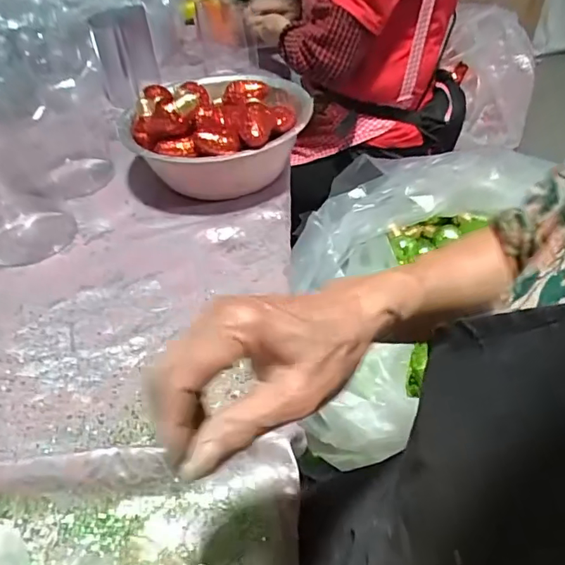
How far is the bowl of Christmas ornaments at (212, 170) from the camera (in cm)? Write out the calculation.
Endpoints: (150, 168), (311, 98)
True span ≈ 27.2 cm
Span in the image = √((311 − 150)² + (168 − 98)²) = 176 px
Focal length ≈ 500 px
Distance = focal length × true span / span in the image = 500 × 27.2 / 176 = 77.3 cm
